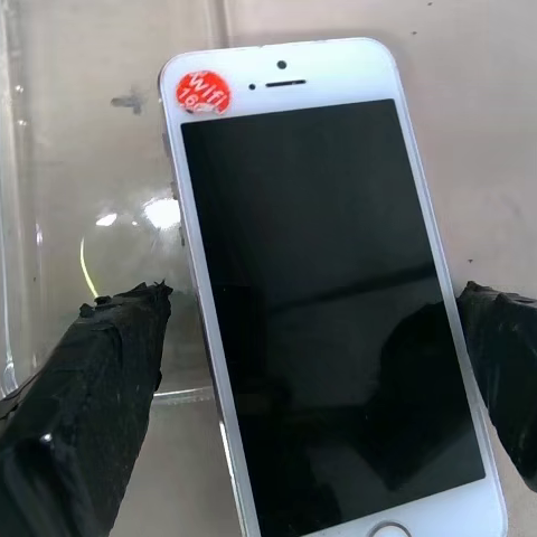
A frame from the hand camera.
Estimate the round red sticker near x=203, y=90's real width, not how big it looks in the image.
About 1.2 centimetres across.
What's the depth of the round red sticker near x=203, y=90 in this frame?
Maybe 9.7 centimetres.
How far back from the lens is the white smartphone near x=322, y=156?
That's 10.1 centimetres.
